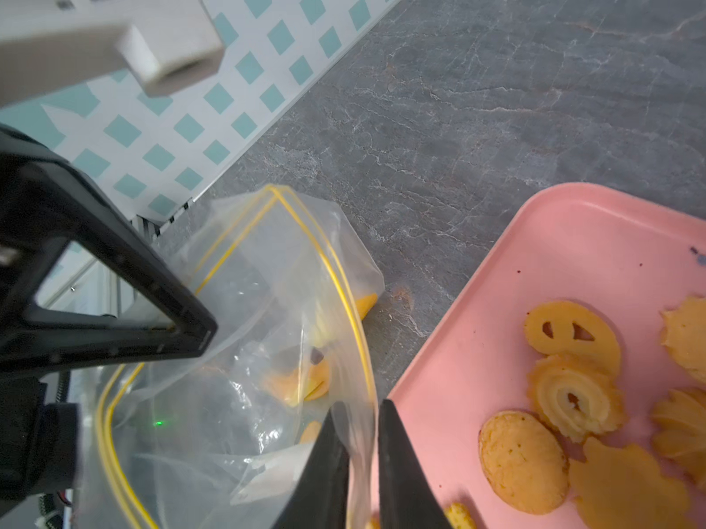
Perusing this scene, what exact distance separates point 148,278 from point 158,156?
1.377 feet

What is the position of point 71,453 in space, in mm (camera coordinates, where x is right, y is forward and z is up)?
(-225, 249, -141)

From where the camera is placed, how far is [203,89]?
416mm

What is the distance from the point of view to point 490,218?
217mm

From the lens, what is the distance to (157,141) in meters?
0.430

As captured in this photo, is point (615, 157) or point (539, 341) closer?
point (539, 341)

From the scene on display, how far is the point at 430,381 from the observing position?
7.58 inches

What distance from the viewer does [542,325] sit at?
0.557ft

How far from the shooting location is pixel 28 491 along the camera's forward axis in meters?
0.231

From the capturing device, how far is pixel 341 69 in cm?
37.9

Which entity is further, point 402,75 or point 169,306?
point 402,75

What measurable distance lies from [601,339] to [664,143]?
13.3cm

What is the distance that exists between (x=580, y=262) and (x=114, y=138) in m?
0.536

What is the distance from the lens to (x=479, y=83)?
0.268 metres

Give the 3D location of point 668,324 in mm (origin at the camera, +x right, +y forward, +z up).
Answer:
(156, 141, -28)

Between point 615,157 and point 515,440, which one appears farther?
point 615,157

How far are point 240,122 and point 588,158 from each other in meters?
0.453

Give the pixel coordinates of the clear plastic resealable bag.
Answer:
[263, 274]
